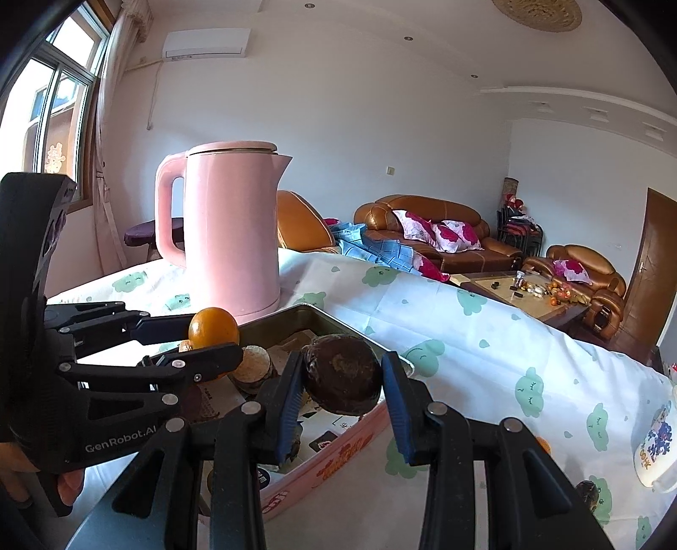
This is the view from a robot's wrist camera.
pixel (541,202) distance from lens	304 cm
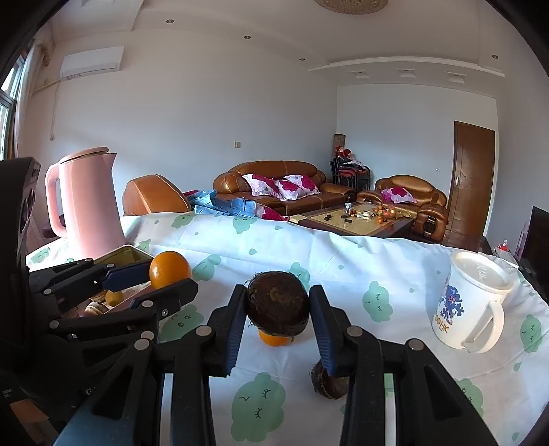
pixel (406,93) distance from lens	282 cm
